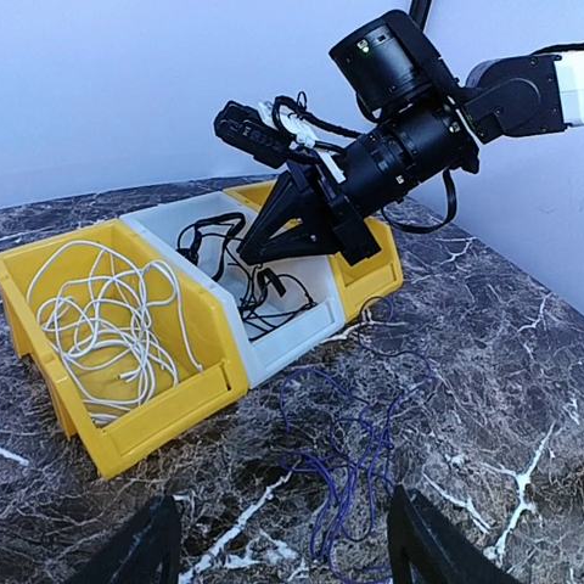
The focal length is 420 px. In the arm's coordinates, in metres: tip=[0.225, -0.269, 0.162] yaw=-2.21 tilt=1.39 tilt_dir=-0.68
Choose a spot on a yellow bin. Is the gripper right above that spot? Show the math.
Yellow bin: pixel (117, 444)
Where the gripper would land: below the picture
Gap right in the picture ≈ -0.073 m
Gap up in the picture ≈ 0.084 m
Picture right, in the arm's axes = (cos(yaw), sin(yaw)) = (cos(-2.21), sin(-2.21)) = (-0.597, -0.803)
Picture up, in the arm's axes = (-sin(yaw), cos(yaw)) = (0.803, -0.597)
Move = gap right * picture right + gap up * picture up = -0.073 * (-0.597, -0.803) + 0.084 * (0.803, -0.597) = (0.111, 0.008) m
Goal = tip + move = (0.225, -0.269) + (0.111, 0.008) = (0.336, -0.261) m
Distance to move = sqrt(0.111^2 + 0.008^2) = 0.111 m
Lined up (within 0.02 m)? 0.111 >= 0.02, so no
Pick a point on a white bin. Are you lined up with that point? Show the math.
White bin: pixel (168, 215)
Where the gripper would land: below the picture
Gap right in the picture ≈ -0.090 m
Gap up in the picture ≈ 0.301 m
Picture right, in the arm's axes = (cos(yaw), sin(yaw)) = (cos(-2.21), sin(-2.21)) = (-0.597, -0.803)
Picture up, in the arm's axes = (-sin(yaw), cos(yaw)) = (0.803, -0.597)
Move = gap right * picture right + gap up * picture up = -0.090 * (-0.597, -0.803) + 0.301 * (0.803, -0.597) = (0.295, -0.107) m
Goal = tip + move = (0.225, -0.269) + (0.295, -0.107) = (0.520, -0.376) m
Distance to move = sqrt(0.295^2 + (-0.107)^2) = 0.314 m
Lined up (within 0.02 m)? 0.314 >= 0.02, so no
